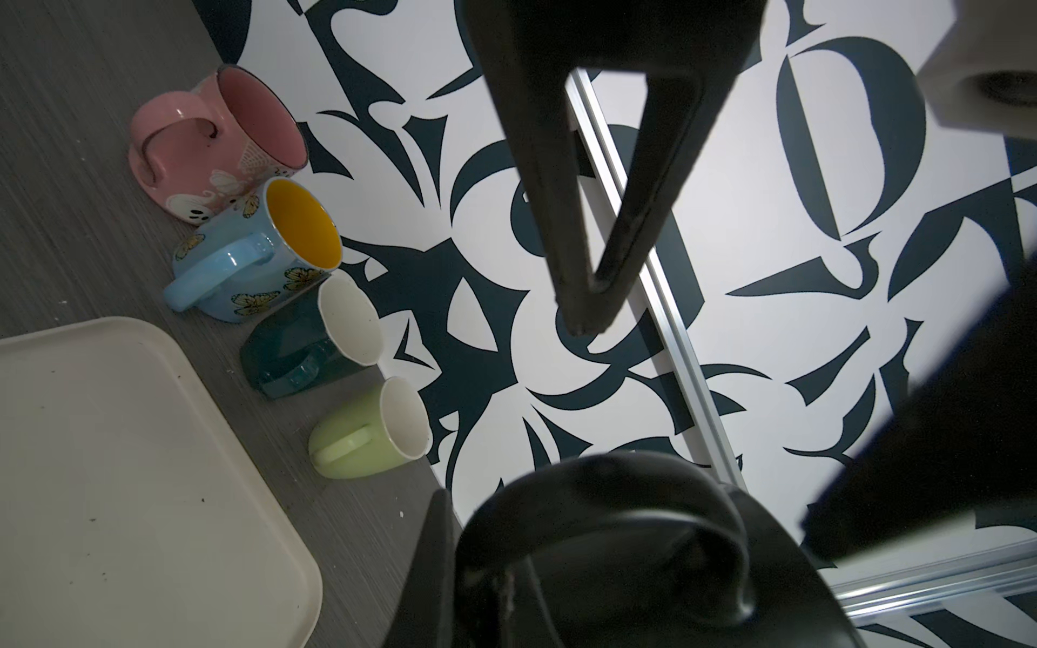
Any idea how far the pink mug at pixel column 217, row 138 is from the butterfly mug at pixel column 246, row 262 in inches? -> 4.1 inches.
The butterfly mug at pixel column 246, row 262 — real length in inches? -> 5.7 inches.
